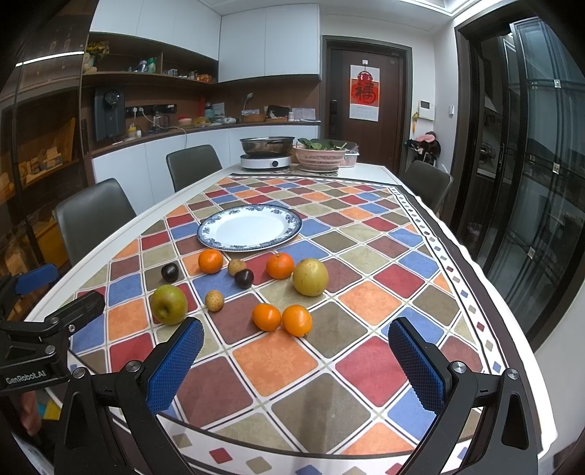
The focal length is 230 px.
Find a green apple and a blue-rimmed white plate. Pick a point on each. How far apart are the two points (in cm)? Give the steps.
Green apple: pixel (167, 300), depth ≈ 22.7 cm
Blue-rimmed white plate: pixel (246, 228), depth ≈ 46.4 cm
Offset in the image plane ≈ 11.5 cm
Depth offset = 46.4 − 22.7 = 23.7 cm
Straight-line distance = √(offset in the image plane² + depth offset²) = √(11.5² + 23.7²) = 26.3 cm
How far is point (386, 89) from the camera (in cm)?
188.4
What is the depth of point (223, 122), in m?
1.998
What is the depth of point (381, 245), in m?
0.421
